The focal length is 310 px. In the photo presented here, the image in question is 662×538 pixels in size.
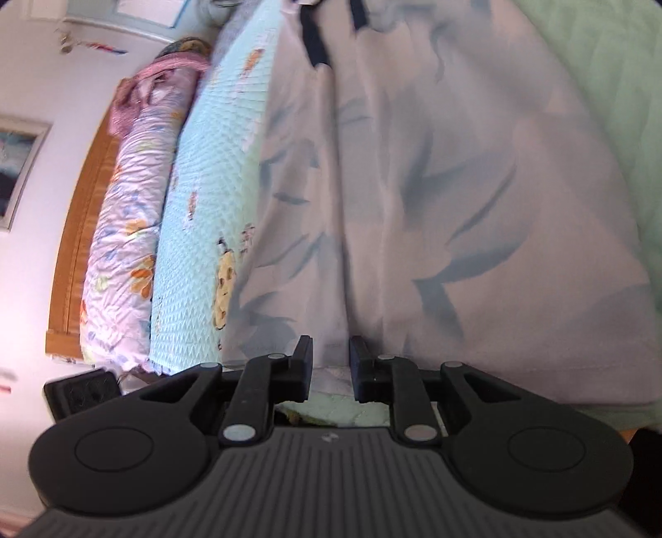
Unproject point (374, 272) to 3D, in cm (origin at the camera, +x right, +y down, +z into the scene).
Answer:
(2.2, 0.1, 16.3)

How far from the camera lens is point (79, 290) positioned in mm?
1170

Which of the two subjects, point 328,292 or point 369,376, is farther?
point 328,292

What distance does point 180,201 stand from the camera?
2.567 ft

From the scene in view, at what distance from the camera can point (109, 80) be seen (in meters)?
1.490

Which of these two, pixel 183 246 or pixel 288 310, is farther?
pixel 183 246

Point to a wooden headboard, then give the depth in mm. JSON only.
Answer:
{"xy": [79, 232], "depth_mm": 1213}

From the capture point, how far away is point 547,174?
3.72 inches

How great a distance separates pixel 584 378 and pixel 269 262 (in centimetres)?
22.0

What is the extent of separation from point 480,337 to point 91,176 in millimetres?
1936

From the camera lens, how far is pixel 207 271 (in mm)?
428

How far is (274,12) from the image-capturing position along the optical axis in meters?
0.510

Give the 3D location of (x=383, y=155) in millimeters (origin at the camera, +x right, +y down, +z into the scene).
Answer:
(29, -65, 166)

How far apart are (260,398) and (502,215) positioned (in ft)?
0.358

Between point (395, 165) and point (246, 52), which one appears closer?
point (395, 165)

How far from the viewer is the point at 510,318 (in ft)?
0.331

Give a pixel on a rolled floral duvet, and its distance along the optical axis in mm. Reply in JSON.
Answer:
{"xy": [124, 228], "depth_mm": 971}

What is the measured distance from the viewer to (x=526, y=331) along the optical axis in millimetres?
94

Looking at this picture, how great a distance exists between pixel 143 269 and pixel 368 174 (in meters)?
1.067

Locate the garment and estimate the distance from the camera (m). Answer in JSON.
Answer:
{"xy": [435, 207], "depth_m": 0.137}
